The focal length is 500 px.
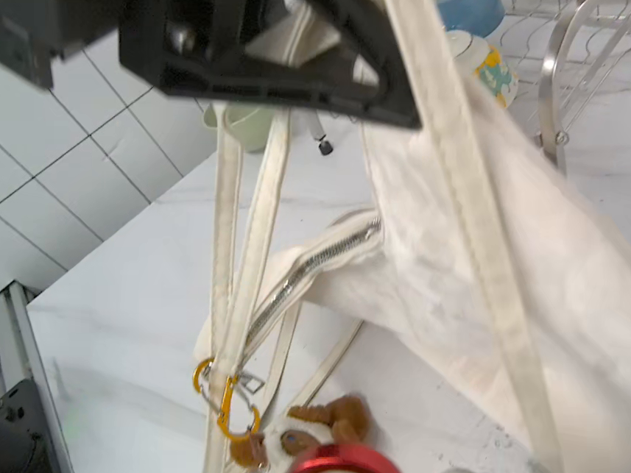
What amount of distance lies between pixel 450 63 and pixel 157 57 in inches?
2.95

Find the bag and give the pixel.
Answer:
(596,326)

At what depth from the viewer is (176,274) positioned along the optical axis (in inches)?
23.90

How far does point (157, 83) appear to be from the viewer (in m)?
0.141

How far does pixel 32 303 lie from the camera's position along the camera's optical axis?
2.300 ft

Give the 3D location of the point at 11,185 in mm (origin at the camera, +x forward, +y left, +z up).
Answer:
(697, 370, 61)

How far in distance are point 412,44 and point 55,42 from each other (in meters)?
0.078

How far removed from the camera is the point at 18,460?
48.8cm

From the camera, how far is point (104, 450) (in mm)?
485

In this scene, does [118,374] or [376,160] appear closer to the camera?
[376,160]

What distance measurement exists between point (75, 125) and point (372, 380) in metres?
0.528

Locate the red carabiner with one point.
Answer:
(342,458)

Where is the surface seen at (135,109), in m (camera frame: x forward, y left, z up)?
(0.740, 0.241, 0.164)

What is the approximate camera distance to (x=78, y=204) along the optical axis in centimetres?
74.7

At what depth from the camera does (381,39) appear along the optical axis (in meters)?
0.119

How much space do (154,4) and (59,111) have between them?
2.102 ft

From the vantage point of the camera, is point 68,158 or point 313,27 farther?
point 68,158

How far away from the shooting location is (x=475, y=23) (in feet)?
1.731
